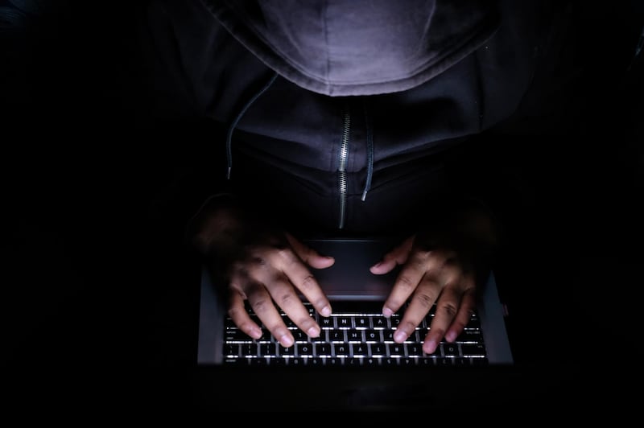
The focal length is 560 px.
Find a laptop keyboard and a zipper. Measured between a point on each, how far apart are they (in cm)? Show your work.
Laptop keyboard: pixel (354, 343), depth ≈ 61.3 cm
Zipper: pixel (344, 166), depth ≈ 66.5 cm
Offset across the image ≈ 19.6 cm
Depth offset = 66.5 - 61.3 = 5.2 cm
Distance = √(offset across the image² + depth offset²) = √(19.6² + 5.2²) = 20.3 cm
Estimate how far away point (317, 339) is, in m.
0.613
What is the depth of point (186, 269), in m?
0.665
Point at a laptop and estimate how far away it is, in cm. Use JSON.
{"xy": [352, 323], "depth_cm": 62.6}
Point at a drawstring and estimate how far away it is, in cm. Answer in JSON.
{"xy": [237, 121], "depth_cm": 65.3}
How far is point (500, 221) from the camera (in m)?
0.705
